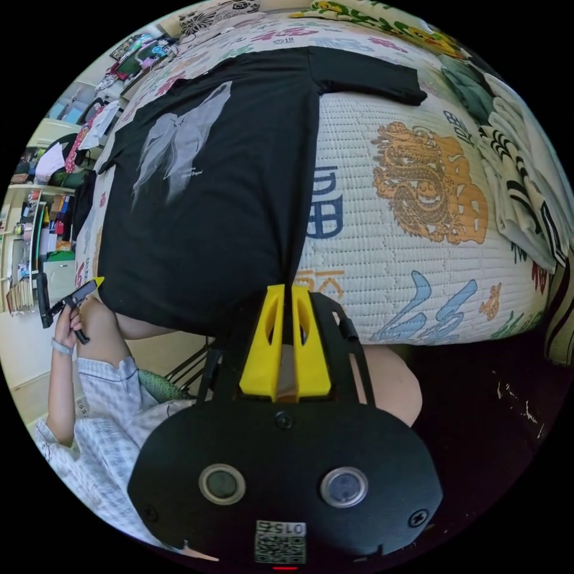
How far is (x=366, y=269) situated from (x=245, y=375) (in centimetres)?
13.9

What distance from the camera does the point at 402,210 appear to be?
0.135m

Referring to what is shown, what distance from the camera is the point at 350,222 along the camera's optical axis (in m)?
0.149

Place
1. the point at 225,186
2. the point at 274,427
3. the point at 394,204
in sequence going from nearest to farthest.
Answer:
the point at 274,427
the point at 394,204
the point at 225,186

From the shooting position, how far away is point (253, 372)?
0.063m

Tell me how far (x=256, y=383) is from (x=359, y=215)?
6.40 inches

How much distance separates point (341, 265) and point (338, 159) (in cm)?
11.4

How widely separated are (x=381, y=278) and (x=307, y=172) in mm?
130

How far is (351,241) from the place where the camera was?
0.495 feet

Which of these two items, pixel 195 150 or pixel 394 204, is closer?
pixel 394 204

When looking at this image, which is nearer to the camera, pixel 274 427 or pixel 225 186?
pixel 274 427

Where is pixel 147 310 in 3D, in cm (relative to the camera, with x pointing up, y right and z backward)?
(-3.5, -24.9, -23.7)

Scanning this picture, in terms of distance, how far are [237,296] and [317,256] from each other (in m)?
0.099

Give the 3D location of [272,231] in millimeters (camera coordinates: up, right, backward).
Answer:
(60, -15, -164)

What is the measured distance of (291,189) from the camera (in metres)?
0.154

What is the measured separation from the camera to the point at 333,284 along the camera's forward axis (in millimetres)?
159

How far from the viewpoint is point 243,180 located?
16.3cm

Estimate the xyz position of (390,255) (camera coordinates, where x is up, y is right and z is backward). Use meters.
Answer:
(0.034, 0.100, -0.143)

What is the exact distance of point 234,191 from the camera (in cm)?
16.6

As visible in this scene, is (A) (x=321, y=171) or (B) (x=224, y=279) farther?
(B) (x=224, y=279)

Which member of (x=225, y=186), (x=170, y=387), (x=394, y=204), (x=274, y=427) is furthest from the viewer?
(x=170, y=387)

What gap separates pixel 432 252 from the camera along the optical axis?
0.132 metres

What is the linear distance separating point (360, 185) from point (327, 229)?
6.0cm
